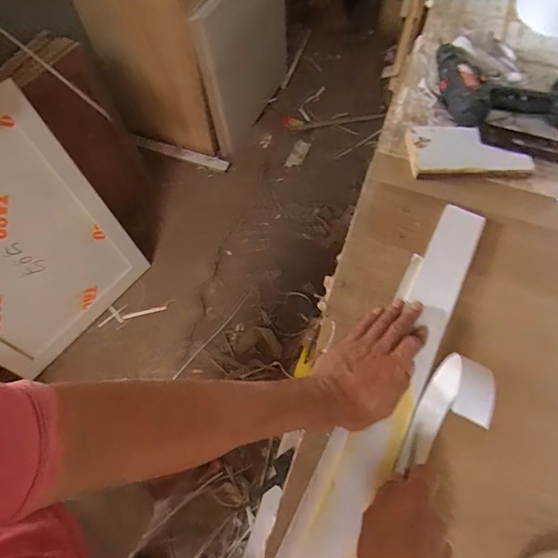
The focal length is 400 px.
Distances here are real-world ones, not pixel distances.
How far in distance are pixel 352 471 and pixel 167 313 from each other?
3.396ft

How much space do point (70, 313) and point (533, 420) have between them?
119.7cm

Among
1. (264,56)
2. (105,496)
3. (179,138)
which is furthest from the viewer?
(179,138)

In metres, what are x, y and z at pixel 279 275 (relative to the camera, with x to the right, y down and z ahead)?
(0.001, -0.011, 1.361)

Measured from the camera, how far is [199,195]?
5.143 feet

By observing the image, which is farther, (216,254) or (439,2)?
(216,254)

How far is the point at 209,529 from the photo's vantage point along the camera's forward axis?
3.425 feet

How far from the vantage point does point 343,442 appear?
1.278 ft

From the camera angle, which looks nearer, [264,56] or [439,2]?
[439,2]

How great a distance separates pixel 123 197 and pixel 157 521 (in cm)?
102.3

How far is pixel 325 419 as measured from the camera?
0.368 meters

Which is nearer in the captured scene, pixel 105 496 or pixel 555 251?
pixel 555 251

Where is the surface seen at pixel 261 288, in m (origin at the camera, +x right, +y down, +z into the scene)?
(-0.061, 0.032, 1.347)

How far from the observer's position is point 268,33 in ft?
4.640

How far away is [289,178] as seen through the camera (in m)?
1.630

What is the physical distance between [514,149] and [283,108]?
1.431 meters

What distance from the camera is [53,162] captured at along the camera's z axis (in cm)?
101.1

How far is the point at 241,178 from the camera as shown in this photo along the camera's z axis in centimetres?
156.9

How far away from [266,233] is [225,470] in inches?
31.86

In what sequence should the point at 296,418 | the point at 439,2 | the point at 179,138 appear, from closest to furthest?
1. the point at 296,418
2. the point at 439,2
3. the point at 179,138

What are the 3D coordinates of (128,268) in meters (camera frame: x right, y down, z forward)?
(-0.494, -0.036, 1.295)

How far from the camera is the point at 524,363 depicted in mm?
433

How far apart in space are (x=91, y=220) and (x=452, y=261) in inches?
40.37
